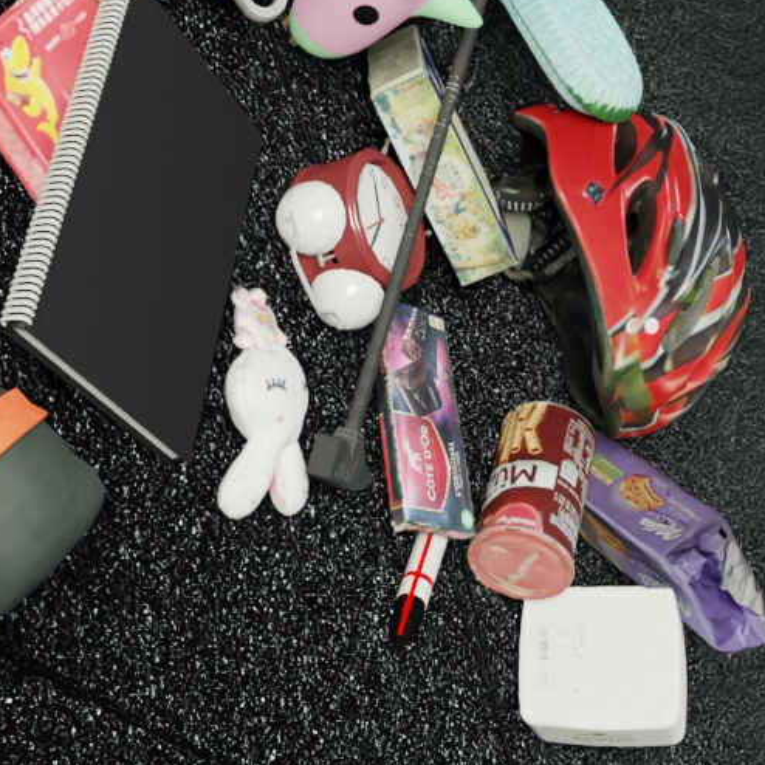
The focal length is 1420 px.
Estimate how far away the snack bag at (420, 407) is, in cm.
91.0
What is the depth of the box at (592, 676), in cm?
98.9
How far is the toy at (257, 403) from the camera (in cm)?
77.2
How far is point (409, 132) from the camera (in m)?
0.932
